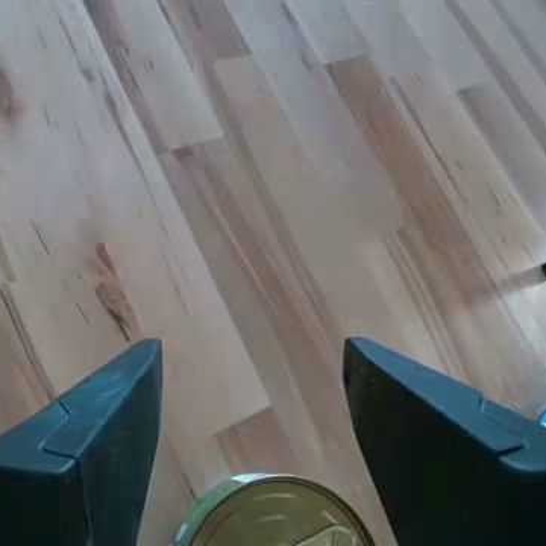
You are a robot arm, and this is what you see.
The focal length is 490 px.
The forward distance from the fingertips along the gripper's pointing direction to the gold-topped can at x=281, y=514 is 5.1 centimetres.
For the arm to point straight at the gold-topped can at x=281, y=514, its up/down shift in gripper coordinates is 10.0 centimetres down.
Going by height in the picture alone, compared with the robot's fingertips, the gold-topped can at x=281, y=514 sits lower.
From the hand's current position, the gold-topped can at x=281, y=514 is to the right.
